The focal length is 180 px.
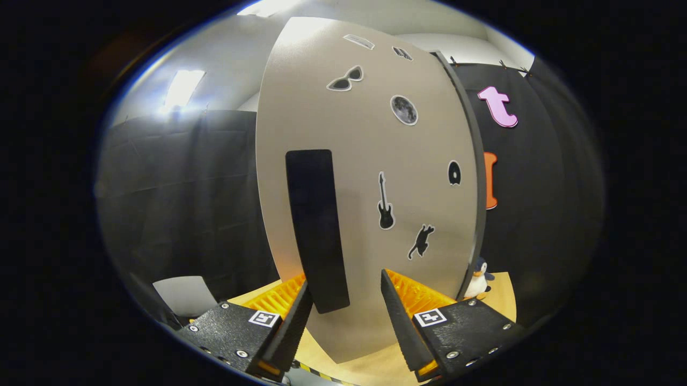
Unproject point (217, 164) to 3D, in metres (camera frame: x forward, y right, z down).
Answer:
(0.795, -0.762, -0.235)

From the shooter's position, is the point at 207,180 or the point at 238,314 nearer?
the point at 238,314

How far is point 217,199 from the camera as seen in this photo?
2.660 feet

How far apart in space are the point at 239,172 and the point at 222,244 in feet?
1.69

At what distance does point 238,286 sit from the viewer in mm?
843

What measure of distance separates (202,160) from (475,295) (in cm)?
148.0

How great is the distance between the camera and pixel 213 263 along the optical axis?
74.2 centimetres

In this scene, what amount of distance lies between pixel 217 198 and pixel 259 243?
1.419 feet

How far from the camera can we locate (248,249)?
3.123 feet

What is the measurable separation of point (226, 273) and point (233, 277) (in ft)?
0.20

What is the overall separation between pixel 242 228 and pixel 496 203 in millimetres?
1357

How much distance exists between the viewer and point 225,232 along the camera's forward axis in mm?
839

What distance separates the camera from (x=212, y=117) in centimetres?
69.1

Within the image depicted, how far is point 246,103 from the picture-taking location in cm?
200.6

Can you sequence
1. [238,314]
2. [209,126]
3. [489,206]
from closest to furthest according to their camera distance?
[238,314]
[489,206]
[209,126]

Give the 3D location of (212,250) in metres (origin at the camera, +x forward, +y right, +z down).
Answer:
(0.753, -0.784, 0.336)

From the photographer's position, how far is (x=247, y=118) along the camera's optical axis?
0.92m

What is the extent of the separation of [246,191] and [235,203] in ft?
0.40

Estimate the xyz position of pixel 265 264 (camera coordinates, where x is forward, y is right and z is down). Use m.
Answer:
(1.037, -0.563, 0.503)

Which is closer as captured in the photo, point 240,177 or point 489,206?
point 489,206

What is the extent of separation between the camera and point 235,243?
2.914ft

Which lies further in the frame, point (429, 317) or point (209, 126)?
point (209, 126)

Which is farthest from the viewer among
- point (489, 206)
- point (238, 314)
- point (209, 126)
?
point (209, 126)
